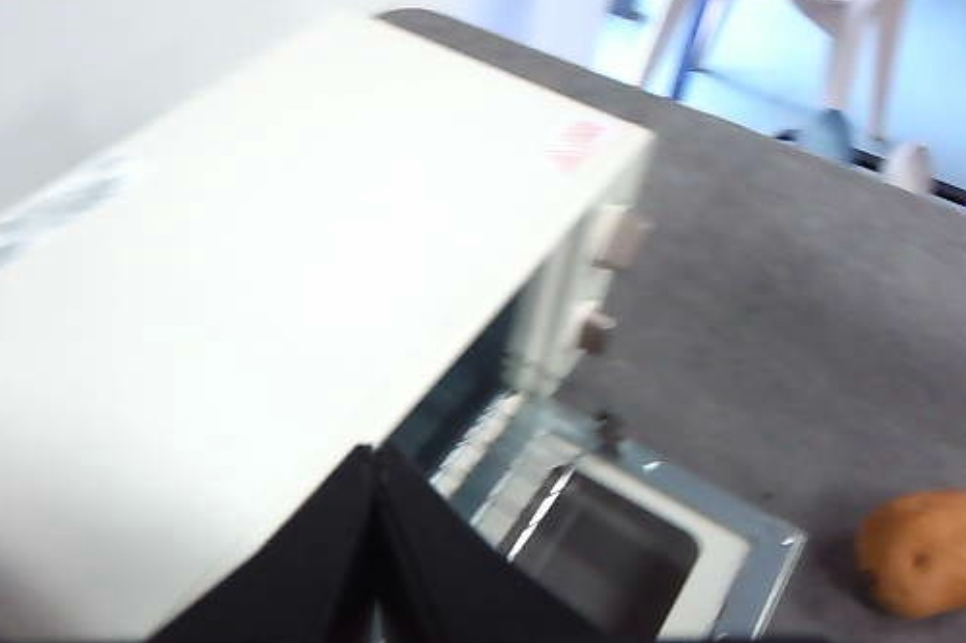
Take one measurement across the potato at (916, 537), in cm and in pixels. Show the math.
Real span ≈ 6.5 cm
Edge pixels: (916, 493), (916, 616)
Span in the image = 616 - 493 = 123 px
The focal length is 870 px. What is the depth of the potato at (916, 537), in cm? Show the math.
Distance = focal length * real span / span in the image = 870 * 6.5 / 123 = 46.0 cm
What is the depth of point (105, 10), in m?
0.628
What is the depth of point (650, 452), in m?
0.561
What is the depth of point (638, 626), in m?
0.484
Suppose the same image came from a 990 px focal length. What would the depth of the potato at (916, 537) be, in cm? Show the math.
Distance = focal length * real span / span in the image = 990 * 6.5 / 123 = 52.3 cm
